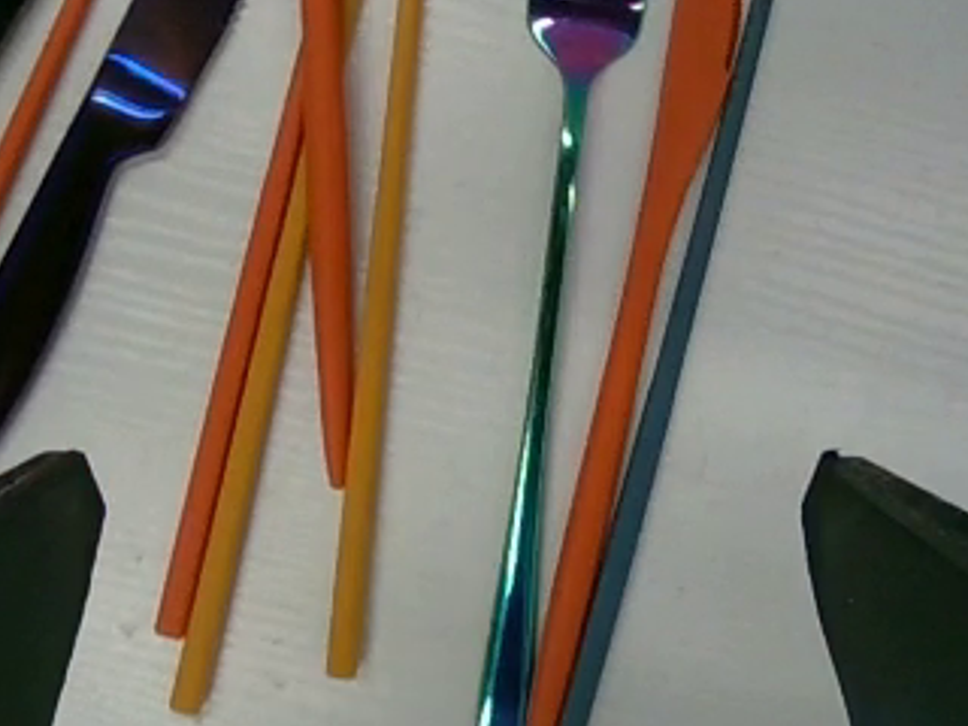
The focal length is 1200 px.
> If you read the image row by row starting at the bottom edge, which of the iridescent fork at <552, 291> or the blue-grey stick at <651, 415> comes up first?
the blue-grey stick
> Would swinging the camera right bring the orange knife at <651, 264> closer to the middle of the image?
yes
> Would the left arm have the shorter reach to the blue-grey stick at <651, 415>, if arms stood at the photo's left and right edges?
no
> If someone wants to set a spoon beside the orange knife at <651, 264> on the side opposite the gripper, which side, right or left, in the camera's view should they use?
right
> In a per-half count of items, which half's total, left or right, does the blue-grey stick at <651, 415> add to?
right
